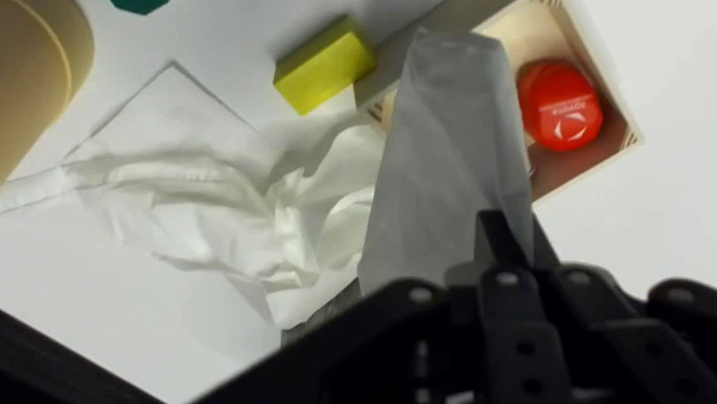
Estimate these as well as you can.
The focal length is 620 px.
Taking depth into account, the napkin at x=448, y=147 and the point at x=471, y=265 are 0.033 meters apart.
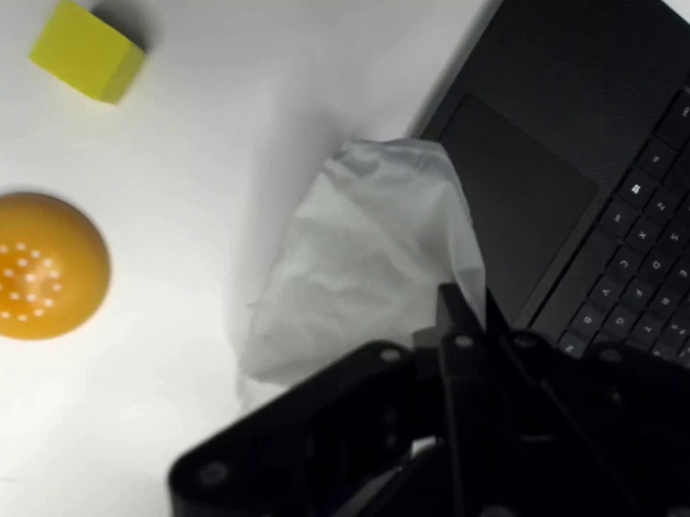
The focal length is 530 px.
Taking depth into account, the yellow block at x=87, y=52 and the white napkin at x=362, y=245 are 0.146 meters apart.
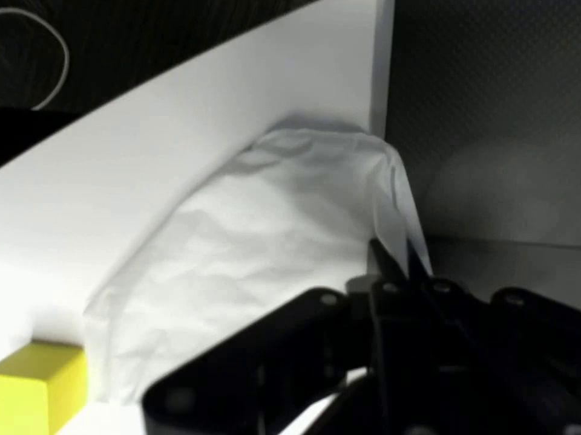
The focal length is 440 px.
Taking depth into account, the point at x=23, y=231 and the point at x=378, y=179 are 0.154 meters apart.
